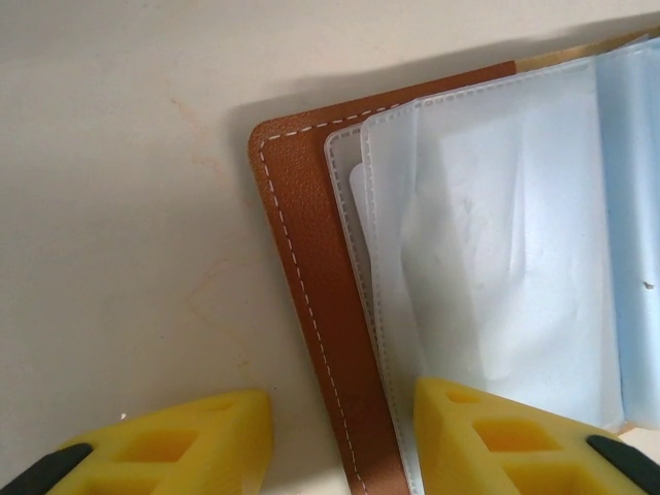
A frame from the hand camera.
> How far back from the lens is point 415,344 (centimeters)? Tell me briefly.
Its depth is about 9.0 centimeters.
> Camera-to-point 363,318 range (centimeters)? Tell me briefly.
Maybe 8.8 centimeters.
> Roughly how far is point 415,344 from point 117,156 in the actual scene (centimeters)? Tell me briefly.
Close to 7.1 centimeters.
> What's the camera depth reading for point 64,380 (centimeters)? Tell me briefly.
Roughly 7.8 centimeters.
> What is the distance between the camera and point 407,73 (centimeters)? Tell me briefly.
It's 8.2 centimeters away.
> From the camera, how far is point 233,58 (centimeters)? Tell me briefly.
Roughly 7.5 centimeters from the viewpoint.
